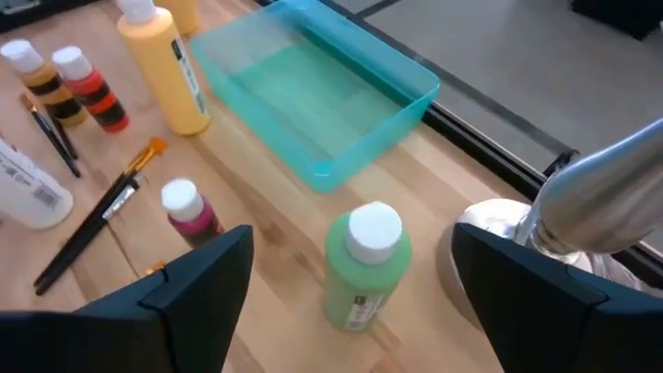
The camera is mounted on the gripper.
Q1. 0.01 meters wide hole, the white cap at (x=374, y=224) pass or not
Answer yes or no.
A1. No

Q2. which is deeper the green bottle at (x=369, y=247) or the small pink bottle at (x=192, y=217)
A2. The small pink bottle

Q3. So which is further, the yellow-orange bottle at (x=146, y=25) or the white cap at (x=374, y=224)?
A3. The yellow-orange bottle

